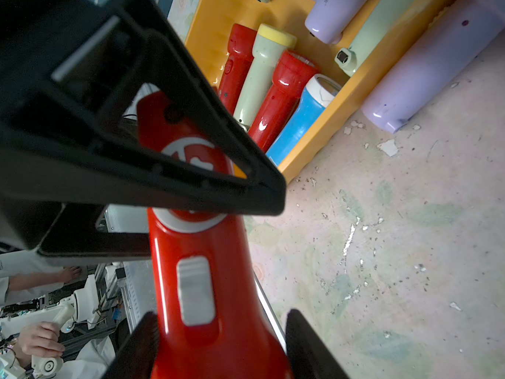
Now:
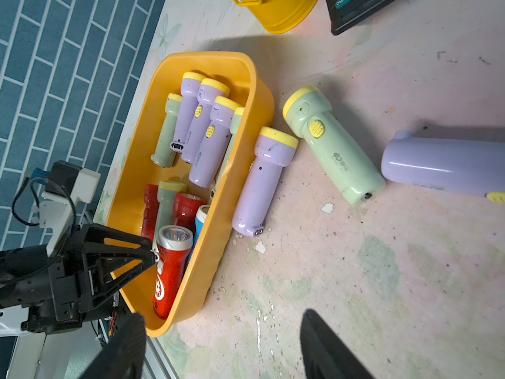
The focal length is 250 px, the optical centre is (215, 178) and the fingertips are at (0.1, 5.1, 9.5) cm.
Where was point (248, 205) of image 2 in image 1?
[407, 86]
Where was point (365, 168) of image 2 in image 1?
out of view
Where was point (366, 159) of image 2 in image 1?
out of view
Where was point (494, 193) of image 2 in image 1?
out of view
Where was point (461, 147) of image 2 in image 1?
out of view
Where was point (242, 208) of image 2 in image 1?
[392, 88]
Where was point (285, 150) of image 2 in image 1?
out of view
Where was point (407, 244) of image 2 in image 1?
out of view
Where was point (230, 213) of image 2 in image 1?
[367, 91]
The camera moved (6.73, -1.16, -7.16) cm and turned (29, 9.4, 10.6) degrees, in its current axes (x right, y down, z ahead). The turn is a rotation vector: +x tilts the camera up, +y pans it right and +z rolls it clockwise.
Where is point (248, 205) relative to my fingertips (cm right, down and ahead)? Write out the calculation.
In image 1: (407, 86)
Lens distortion: small
Corrected for the turn = (407, 86) rotated by (-29, -9.4, -10.6) degrees = (332, 194)
Shift in x = 332 − 248 = 84 px
Pixels from centre = 332 − 215 = 117 px
Depth = (focal length × move right − pixels from centre × move ahead) ÷ shift = (250 × 6.73 − 117 × (-7.16)) ÷ 84 = (1682.5 − (-837.72)) ÷ 84 = 2520.22 ÷ 84 = 30.0 cm
Right of the camera ≈ 3.9 cm
Down from the camera ≈ 3.0 cm
From the fingertips = (right, down, depth) − fingertips = (3.9, 3.0, 30.0) − (0.1, 5.1, 9.5) = (3.8, -2.1, 20.5) cm
Between the fingers? no
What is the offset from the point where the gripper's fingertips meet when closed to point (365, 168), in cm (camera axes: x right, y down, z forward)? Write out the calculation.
In image 1: out of view, so can't triangulate
Estimated depth ≈ 22.0 cm
Right of the camera = (x − centre x) × depth ÷ focal length = (365 − 215) × 22.0 ÷ 250 = 13.2 cm
Down from the camera = (y − centre y) × depth ÷ focal length = (168 − 178) × 22.0 ÷ 250 = -0.9 cm
From the fingertips = (right, down, depth) − fingertips = (13.2, -0.9, 22.0) − (0.1, 5.1, 9.5) = (13.1, -6.0, 12.5) cm
Between the fingers? no
